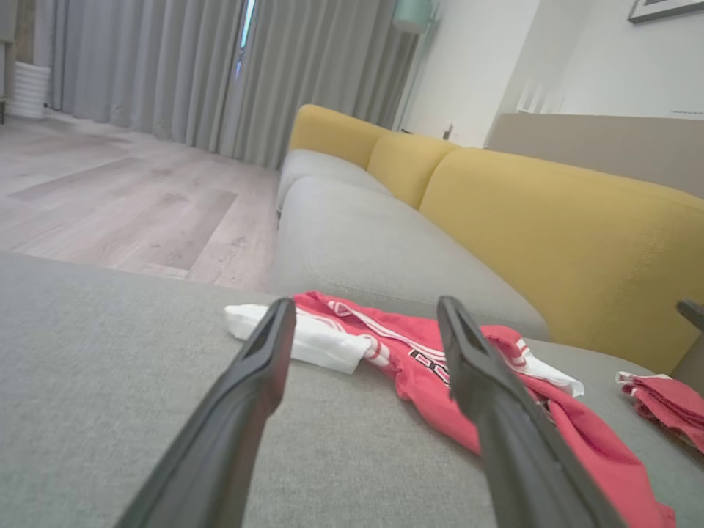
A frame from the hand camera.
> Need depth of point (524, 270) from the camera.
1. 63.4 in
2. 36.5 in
2. 36.5 in
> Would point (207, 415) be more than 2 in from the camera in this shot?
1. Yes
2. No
1. Yes
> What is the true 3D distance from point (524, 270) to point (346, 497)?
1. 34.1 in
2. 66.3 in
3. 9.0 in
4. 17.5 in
1. 34.1 in
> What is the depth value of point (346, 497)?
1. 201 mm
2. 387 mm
1. 201 mm
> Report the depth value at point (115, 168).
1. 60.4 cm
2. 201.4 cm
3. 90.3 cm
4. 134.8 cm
2. 201.4 cm
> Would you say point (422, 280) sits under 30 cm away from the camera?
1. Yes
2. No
2. No
